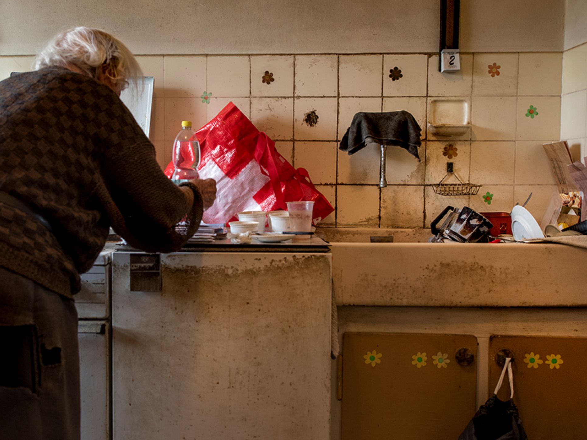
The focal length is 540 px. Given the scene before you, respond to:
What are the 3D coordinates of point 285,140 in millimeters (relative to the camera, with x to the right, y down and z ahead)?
(-42, -365, 2517)

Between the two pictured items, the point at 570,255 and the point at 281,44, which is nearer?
the point at 570,255

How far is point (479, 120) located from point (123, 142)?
6.00 feet

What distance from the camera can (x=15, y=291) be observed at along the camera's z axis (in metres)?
1.00

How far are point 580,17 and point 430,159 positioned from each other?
814 mm

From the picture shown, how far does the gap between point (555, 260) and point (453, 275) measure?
33 cm

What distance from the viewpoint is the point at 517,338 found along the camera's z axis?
189cm

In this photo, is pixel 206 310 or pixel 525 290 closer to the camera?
pixel 206 310

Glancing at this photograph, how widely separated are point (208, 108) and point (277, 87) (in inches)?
12.9

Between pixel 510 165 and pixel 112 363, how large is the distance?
193 cm

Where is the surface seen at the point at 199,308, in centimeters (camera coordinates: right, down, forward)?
(-28, 26, 158)

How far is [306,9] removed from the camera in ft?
8.15

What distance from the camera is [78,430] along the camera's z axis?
3.92 feet

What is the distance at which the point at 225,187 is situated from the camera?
2257 mm

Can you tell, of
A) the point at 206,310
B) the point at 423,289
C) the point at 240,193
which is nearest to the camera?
the point at 206,310

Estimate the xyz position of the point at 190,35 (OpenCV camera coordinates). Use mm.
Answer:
(-470, -841, 2454)

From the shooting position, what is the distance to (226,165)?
226 centimetres

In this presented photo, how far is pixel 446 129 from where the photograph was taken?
2.50m

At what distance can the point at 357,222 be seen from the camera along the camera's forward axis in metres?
2.56

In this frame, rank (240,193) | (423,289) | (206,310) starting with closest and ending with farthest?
(206,310)
(423,289)
(240,193)

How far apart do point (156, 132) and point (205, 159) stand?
1.13ft

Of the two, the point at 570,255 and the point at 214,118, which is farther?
the point at 214,118

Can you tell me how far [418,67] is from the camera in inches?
99.6
